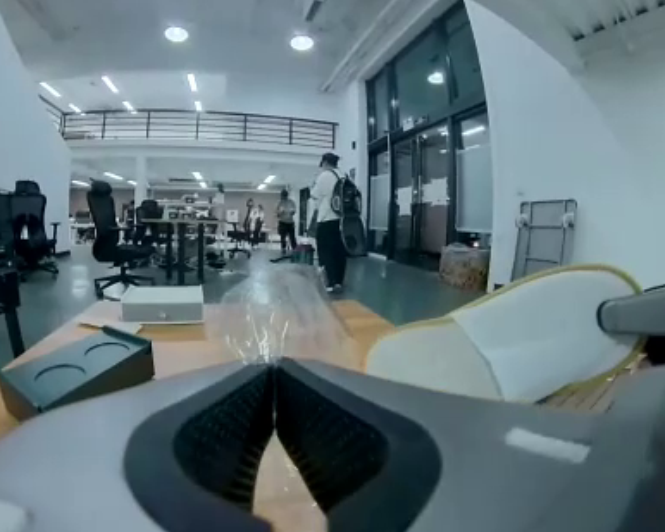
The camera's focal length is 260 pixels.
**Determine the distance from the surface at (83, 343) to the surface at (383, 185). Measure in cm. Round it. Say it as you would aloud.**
six hundred eighteen centimetres

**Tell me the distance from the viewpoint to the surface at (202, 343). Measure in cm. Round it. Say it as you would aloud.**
sixty centimetres

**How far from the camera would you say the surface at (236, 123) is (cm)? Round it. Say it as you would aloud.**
five hundred eighty-six centimetres

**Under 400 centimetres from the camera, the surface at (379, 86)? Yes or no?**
no

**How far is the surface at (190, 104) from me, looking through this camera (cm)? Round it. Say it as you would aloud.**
five hundred fifty-seven centimetres

